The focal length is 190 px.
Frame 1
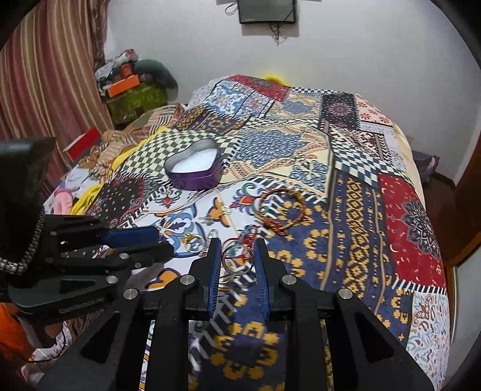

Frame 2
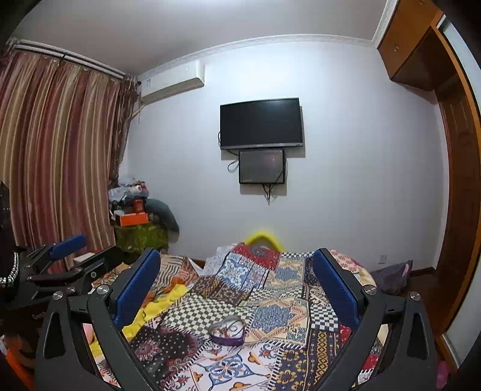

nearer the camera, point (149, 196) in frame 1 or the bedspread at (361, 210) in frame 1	the bedspread at (361, 210) in frame 1
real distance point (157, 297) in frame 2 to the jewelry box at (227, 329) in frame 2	23.6 inches
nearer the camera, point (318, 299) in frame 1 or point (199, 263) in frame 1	point (318, 299) in frame 1
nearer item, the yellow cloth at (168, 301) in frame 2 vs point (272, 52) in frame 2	the yellow cloth at (168, 301) in frame 2
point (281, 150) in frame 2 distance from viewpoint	57.4 inches
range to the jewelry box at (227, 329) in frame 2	16.3 inches
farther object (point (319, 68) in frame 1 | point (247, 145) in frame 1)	point (319, 68) in frame 1
